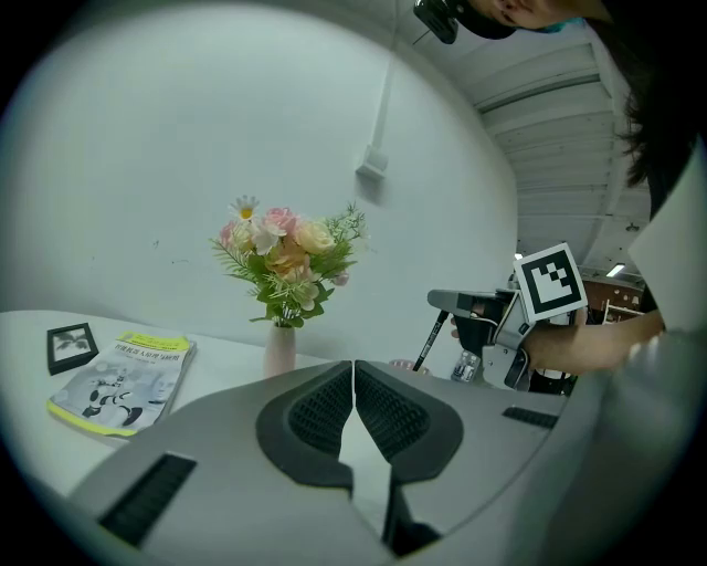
How far apart are point (402, 130) and the marker at (432, 338) in real space, point to point (inches)? My estimate is 29.8 in.
Tell me the distance from the camera to the marker at (432, 338). In inches, please. Somewhere near 9.3 in.
Tell me the distance from the viewpoint to point (446, 143). In inches, please. Point (446, 143) sits about 25.6 in away.
Find the depth of point (402, 130). In inches, please. It's 20.5 in away.
Estimate the distance that separates point (446, 143) and point (412, 187). In inches, please. Around 17.4 in.
